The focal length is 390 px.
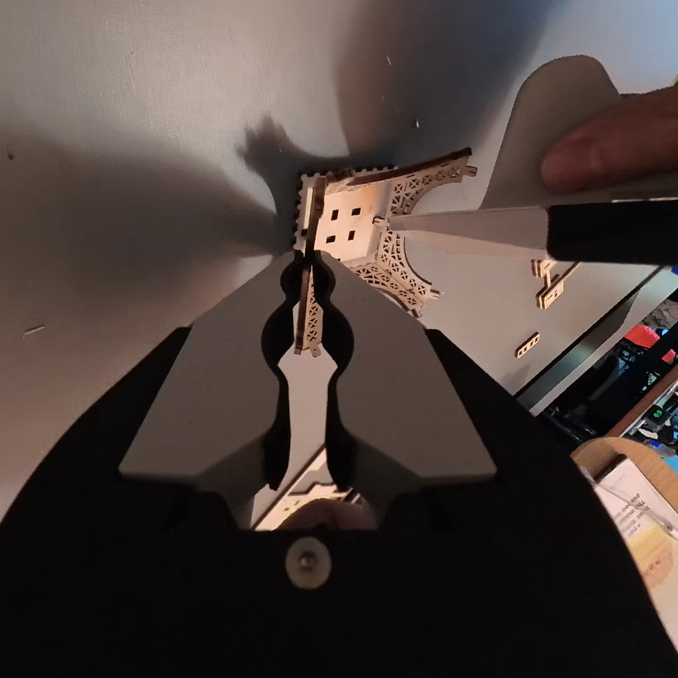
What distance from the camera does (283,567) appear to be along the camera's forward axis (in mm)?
53

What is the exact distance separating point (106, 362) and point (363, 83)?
13.3cm

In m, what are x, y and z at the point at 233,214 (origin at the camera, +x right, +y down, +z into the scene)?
(-0.037, -0.044, 0.129)

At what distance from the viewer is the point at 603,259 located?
0.349 feet

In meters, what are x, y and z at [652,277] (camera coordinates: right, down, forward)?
(0.408, -0.087, 0.548)

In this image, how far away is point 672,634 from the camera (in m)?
0.385

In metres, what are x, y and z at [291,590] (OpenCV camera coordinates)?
(-0.006, 0.030, 0.052)

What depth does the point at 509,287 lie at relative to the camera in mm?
301

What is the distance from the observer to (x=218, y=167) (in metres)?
0.115

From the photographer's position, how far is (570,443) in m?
1.550

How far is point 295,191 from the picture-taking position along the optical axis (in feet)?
0.451

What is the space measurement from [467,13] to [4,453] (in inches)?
8.96

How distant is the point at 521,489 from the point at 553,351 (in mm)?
469

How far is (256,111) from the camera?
0.110 m

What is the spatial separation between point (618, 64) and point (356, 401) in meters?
0.250

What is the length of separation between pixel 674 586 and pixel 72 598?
0.494m

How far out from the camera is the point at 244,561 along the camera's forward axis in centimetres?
5.3

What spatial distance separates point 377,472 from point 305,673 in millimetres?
30
